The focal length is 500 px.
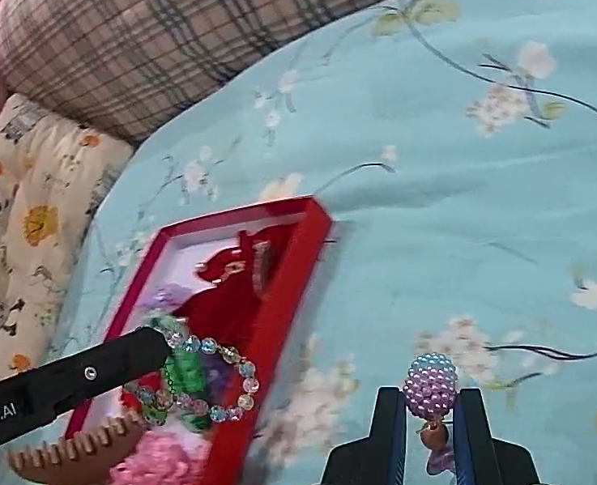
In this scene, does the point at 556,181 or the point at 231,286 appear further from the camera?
the point at 231,286

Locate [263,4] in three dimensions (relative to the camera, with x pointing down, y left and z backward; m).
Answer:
(-0.250, 0.048, -0.489)

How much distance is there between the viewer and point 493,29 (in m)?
0.333

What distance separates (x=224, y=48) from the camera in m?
0.544

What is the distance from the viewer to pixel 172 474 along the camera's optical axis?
25.8 cm

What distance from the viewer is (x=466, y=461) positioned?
0.085 metres

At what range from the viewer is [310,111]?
43.1cm

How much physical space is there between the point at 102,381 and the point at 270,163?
28.9 centimetres

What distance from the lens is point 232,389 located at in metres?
0.279

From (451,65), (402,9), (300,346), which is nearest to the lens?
(300,346)

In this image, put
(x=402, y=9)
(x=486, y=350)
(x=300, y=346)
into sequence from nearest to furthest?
(x=486, y=350) → (x=300, y=346) → (x=402, y=9)

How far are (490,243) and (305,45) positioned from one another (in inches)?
11.92

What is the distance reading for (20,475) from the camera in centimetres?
30.7

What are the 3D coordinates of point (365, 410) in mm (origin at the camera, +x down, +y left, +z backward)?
(87, -33, -247)

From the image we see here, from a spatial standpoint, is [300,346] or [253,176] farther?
[253,176]

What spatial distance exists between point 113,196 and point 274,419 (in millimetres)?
457

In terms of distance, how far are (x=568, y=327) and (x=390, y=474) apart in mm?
168

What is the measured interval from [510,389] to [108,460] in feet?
0.975

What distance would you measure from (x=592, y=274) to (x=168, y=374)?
253 mm

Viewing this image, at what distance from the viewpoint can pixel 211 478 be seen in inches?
10.11

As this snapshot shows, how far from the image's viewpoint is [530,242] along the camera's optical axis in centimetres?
25.2

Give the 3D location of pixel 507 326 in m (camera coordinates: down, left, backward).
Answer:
(0.042, -0.103, -0.232)

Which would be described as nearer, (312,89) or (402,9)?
(402,9)
